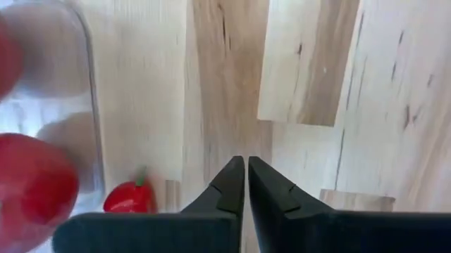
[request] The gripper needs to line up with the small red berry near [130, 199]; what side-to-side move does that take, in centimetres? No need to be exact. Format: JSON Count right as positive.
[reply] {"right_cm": -7}
